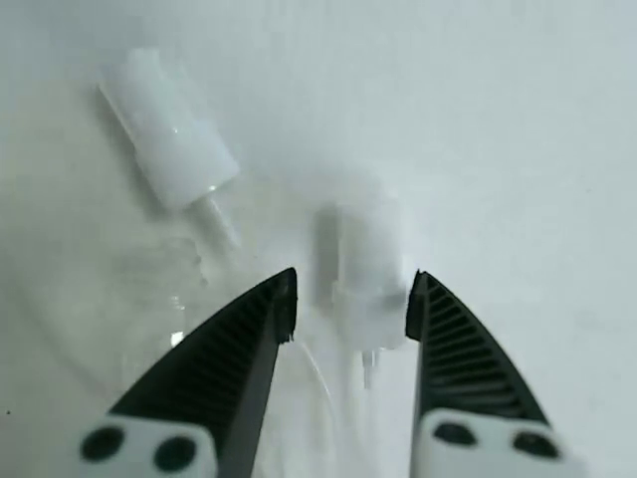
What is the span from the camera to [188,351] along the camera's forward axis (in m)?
0.10

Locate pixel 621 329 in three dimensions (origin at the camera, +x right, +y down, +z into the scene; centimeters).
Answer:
(10.2, 3.1, 15.7)

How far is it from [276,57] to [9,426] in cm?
15.1

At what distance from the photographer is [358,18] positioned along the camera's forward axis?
133 mm

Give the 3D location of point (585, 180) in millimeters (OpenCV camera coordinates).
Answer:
(83, -19, 146)

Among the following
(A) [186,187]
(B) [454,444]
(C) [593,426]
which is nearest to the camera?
(B) [454,444]

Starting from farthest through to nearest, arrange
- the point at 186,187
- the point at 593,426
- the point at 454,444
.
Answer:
the point at 593,426 → the point at 186,187 → the point at 454,444

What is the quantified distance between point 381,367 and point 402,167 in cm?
6.8

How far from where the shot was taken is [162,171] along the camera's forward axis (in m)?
0.13

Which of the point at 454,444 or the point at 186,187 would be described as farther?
the point at 186,187

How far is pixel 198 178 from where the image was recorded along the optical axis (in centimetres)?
12.3

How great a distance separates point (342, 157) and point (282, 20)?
0.04 m

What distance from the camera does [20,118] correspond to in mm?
132

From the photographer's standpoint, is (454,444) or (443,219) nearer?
(454,444)

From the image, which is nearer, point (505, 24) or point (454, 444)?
point (454, 444)

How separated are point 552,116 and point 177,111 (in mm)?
113

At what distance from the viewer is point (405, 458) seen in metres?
0.16

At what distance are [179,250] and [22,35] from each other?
0.249 ft

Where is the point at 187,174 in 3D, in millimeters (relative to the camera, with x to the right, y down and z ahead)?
(-38, -18, 123)

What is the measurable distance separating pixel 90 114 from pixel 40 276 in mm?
54

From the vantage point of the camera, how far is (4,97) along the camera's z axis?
0.13m

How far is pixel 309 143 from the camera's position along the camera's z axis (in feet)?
0.46

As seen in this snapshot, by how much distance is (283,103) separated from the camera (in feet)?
0.45
